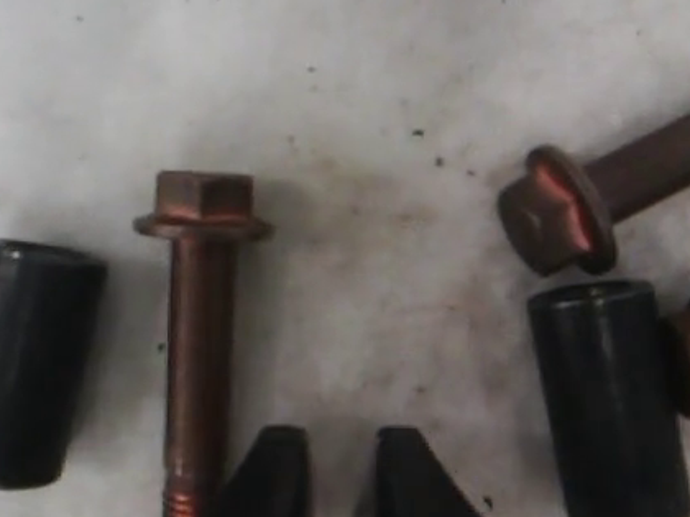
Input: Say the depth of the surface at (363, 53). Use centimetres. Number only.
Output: 12.4
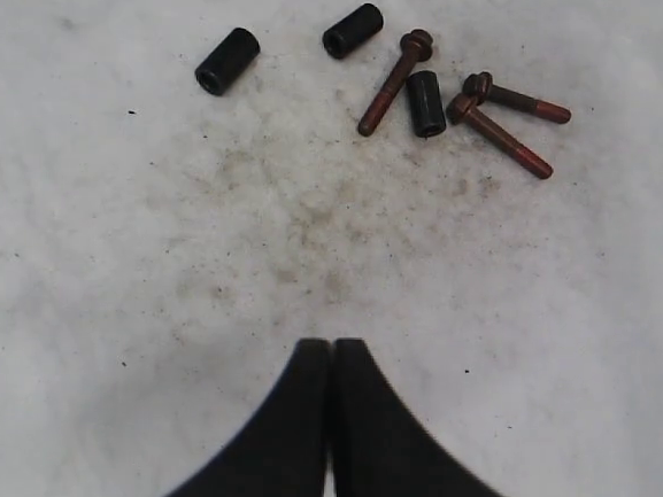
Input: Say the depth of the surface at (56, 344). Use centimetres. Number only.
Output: 23.7
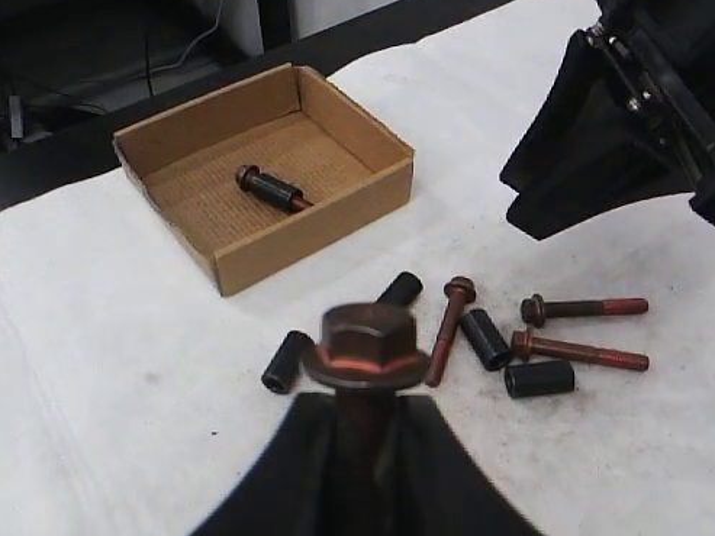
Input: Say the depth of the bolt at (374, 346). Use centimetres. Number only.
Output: 10.6
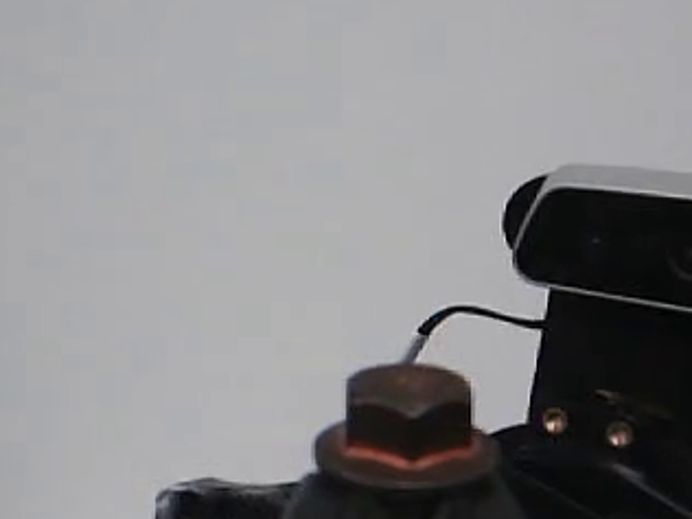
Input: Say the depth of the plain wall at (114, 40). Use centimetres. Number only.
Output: 65.7
